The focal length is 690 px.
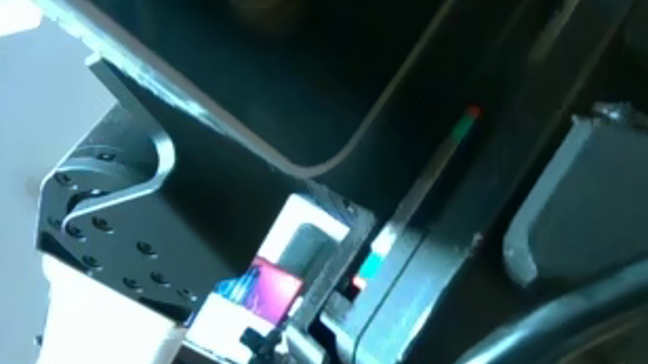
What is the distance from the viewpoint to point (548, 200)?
2.85 inches

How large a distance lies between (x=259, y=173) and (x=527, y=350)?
0.136 metres

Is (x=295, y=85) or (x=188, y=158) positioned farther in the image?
(x=188, y=158)

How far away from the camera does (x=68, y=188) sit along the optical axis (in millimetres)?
207

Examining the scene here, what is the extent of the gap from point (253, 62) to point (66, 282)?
0.207 metres

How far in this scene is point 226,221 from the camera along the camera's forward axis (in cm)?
19.4

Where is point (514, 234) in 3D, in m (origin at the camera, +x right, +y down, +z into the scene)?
(0.021, 0.006, 0.075)

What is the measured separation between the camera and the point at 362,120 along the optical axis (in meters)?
0.087

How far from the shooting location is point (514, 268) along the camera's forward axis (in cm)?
7.5

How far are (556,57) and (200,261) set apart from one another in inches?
5.42

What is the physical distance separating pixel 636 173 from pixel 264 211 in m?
0.140

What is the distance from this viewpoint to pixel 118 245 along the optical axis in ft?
0.691

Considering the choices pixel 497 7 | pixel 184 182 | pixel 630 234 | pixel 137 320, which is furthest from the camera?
pixel 137 320

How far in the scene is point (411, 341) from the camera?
0.078 m

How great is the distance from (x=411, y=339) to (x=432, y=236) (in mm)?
13

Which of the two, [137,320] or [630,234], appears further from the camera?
[137,320]

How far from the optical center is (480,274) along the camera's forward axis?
7.8cm

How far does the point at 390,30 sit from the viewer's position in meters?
0.085

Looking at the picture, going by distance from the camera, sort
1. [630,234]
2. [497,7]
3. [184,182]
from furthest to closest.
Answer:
[184,182], [497,7], [630,234]

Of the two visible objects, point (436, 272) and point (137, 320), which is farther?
point (137, 320)

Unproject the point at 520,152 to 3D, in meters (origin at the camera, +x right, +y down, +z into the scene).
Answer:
(0.023, -0.004, 0.080)

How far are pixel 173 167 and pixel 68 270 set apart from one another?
8.4 cm

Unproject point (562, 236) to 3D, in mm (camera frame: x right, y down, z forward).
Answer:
(26, 6, 71)
